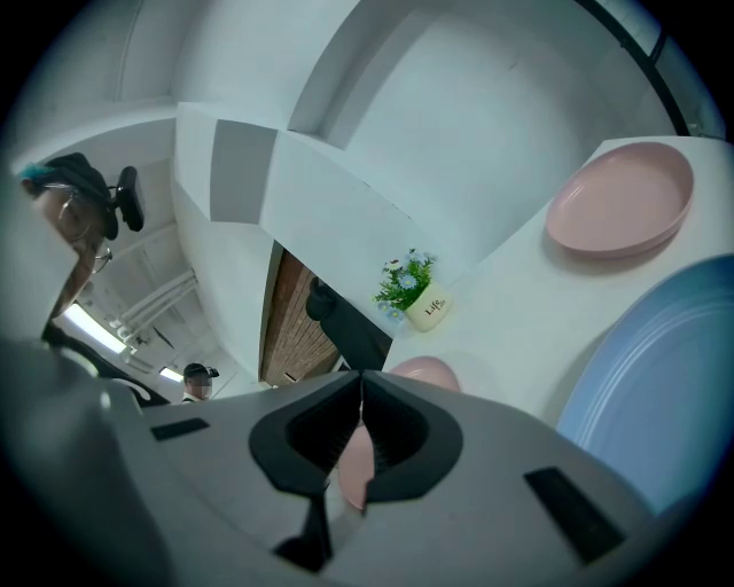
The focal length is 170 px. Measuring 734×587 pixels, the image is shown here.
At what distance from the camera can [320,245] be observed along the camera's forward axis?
1.966 ft

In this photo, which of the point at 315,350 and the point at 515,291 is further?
the point at 315,350

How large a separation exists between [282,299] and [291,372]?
155.8 cm

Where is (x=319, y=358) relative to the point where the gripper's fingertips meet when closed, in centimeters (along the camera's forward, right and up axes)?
(150.8, -44.4, -63.5)

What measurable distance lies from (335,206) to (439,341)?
0.458 m

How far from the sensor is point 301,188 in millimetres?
504

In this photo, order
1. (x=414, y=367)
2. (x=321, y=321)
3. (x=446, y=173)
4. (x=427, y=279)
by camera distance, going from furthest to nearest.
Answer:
(x=321, y=321) > (x=446, y=173) > (x=427, y=279) > (x=414, y=367)

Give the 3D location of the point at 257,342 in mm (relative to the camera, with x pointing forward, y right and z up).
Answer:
(1810, -1267, -634)

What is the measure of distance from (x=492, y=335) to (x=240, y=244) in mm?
1264

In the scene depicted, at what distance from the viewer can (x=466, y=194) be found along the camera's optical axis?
47.5 cm

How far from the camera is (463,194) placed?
0.478 m

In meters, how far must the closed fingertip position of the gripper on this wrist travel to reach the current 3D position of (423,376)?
0.235

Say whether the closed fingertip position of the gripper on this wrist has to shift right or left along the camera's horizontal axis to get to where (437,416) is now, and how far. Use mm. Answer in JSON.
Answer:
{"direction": "right", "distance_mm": 36}

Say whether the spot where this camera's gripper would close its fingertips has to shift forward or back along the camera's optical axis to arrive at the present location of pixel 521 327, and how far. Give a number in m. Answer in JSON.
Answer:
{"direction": "forward", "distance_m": 0.081}

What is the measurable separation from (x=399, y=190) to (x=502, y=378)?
1.864 feet

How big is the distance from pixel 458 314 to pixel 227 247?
1.411 meters

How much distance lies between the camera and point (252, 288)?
114.9cm

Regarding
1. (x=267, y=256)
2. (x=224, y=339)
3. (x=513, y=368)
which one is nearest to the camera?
(x=513, y=368)

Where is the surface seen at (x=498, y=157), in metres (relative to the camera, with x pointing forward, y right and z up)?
(0.372, 0.399, 0.393)

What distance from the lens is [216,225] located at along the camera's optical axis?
0.971 metres

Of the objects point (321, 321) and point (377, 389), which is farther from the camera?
point (321, 321)

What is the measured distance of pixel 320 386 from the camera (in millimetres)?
84

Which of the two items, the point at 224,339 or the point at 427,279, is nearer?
the point at 427,279

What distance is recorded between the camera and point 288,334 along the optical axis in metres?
1.600

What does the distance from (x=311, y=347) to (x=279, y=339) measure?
511mm

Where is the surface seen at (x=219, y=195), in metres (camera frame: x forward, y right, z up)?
(0.503, -0.557, 0.356)

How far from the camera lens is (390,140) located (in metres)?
0.475
